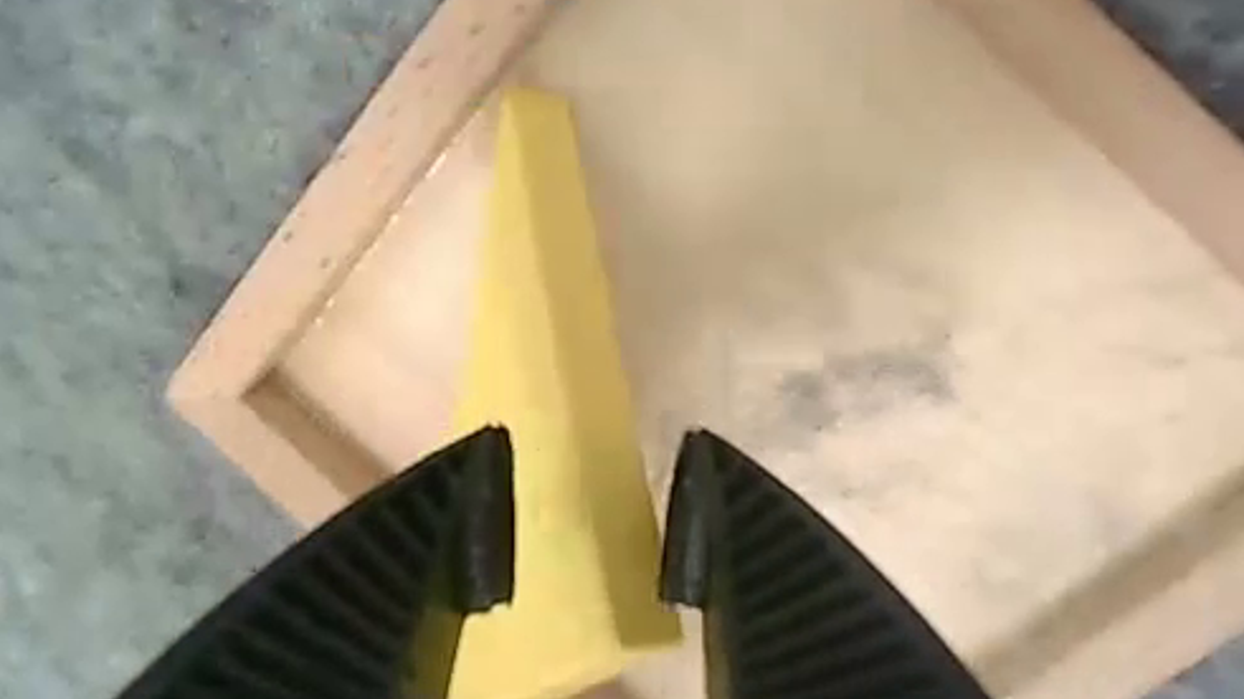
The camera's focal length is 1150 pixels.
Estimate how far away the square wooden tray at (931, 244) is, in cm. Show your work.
Actual span: about 12.4 cm
Edge pixels: (427, 28), (1225, 640)
Span in pixels = sqrt((1225 - 427)^2 + (640 - 28)^2) = 1006 px
Depth = focal length * actual span / span in pixels = 1150 * 12.4 / 1006 = 14.2 cm
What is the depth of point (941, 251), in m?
0.143
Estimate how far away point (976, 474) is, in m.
0.151
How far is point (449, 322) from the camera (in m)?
0.169
